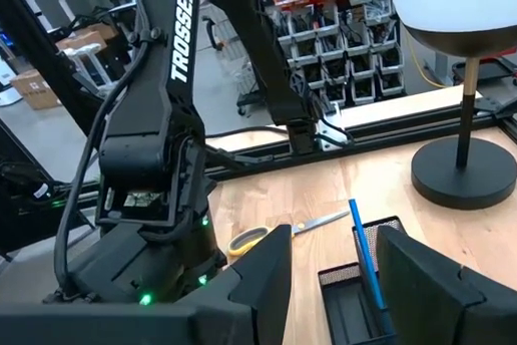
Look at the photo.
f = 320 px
[request] How far should I advance the hand so its fingertips are level with the blue pen at (365, 250)?
1) 90.8cm
2) 20.2cm
3) 42.9cm
4) 192.4cm
[reply] 2
[request] To point the jaws dead-on at the blue pen at (365, 250), how much should they move horizontally and vertically in the tool frame?
1) 5.8cm left and 13.4cm down
2) 5.8cm right and 13.4cm down
3) 5.8cm left and 13.4cm up
4) 5.8cm right and 13.4cm up
[reply] 2
